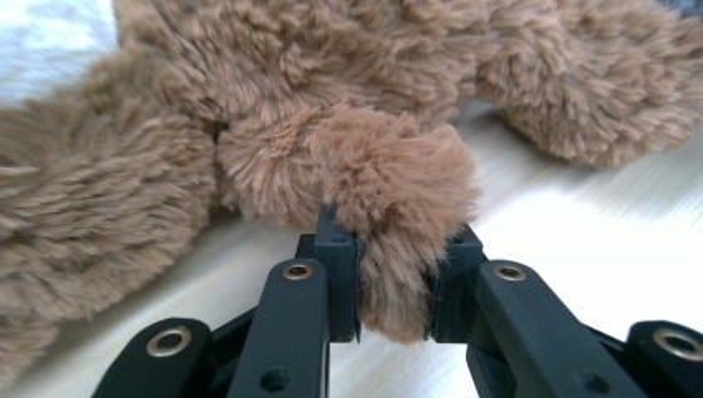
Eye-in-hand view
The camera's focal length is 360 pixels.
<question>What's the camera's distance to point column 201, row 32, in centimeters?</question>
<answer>11.1</answer>
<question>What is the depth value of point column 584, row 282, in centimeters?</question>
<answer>14.7</answer>
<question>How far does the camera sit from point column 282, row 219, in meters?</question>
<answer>0.120</answer>
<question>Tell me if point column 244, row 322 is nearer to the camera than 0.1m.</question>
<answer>Yes</answer>
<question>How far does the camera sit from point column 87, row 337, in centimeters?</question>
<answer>10.4</answer>
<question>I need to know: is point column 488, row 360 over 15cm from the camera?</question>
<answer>No</answer>
